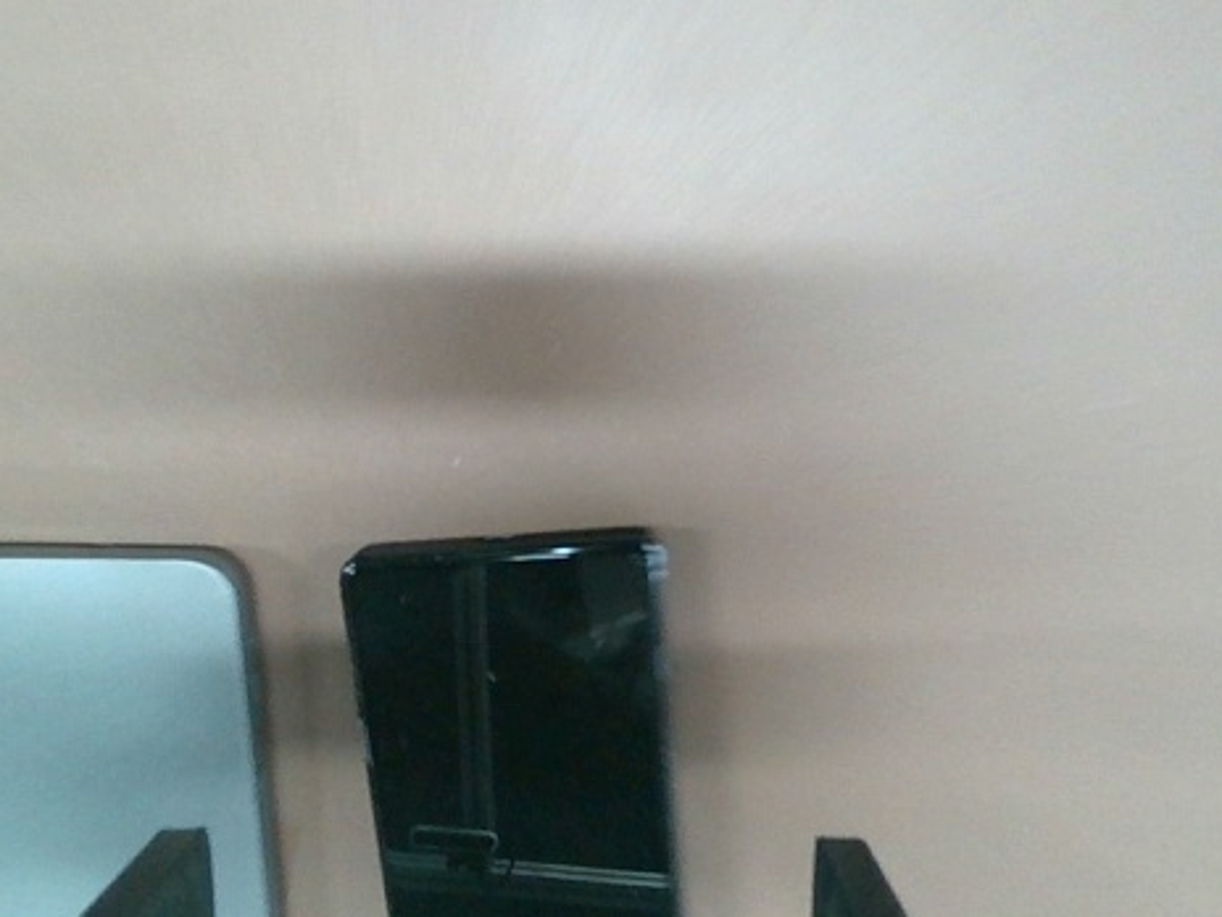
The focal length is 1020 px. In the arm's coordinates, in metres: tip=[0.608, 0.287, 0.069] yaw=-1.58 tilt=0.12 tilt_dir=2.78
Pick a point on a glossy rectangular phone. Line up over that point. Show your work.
Glossy rectangular phone: at (512, 667)
Where the gripper would land: (549, 704)
Error right in the picture ≈ -0.008 m
Error up in the picture ≈ 0.009 m
Picture right, in the arm's axes = (cos(yaw), sin(yaw)) = (cos(-1.58), sin(-1.58)) = (-0.009, -1.000)
Picture up, in the arm's axes = (-sin(yaw), cos(yaw)) = (1.000, -0.009)
Move = error right * picture right + error up * picture up = -0.008 * (-0.009, -1.000) + 0.009 * (1.000, -0.009) = (0.009, 0.008) m
Goal = tip + move = (0.608, 0.287) + (0.009, 0.008) = (0.617, 0.295) m
Distance to move = sqrt(0.009^2 + 0.008^2) = 0.012 m
Lined up to begin with (within 0.02 m)? 0.012 < 0.02, so yes
